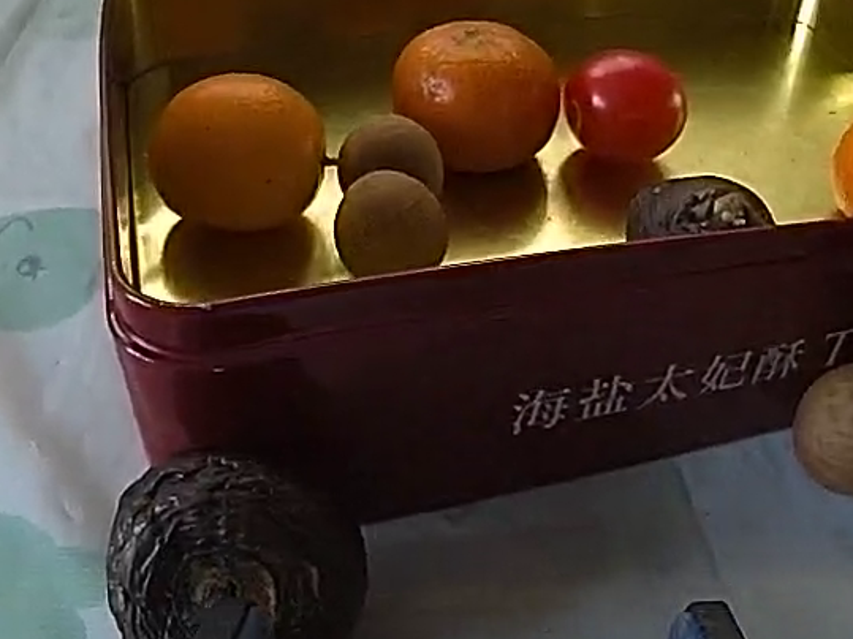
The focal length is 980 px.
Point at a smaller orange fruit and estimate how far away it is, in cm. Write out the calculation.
Location: (238, 141)
Edge pixels: (223, 230), (249, 74)
Apparent span = sqrt((249 - 223)^2 + (230 - 74)^2) = 158 px
Real span: about 3.5 cm
Depth = focal length * real span / apparent span = 980 * 3.5 / 158 = 21.7 cm
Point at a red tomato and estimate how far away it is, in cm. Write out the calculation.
Location: (624, 98)
Edge pixels: (564, 105), (686, 105)
Apparent span = 686 - 564 = 122 px
Real span: about 3.1 cm
Depth = focal length * real span / apparent span = 980 * 3.1 / 122 = 24.9 cm
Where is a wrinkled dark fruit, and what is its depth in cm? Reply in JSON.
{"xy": [203, 527], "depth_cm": 12.5}
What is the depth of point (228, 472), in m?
0.128
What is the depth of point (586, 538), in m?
0.165
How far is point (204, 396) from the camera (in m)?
0.136
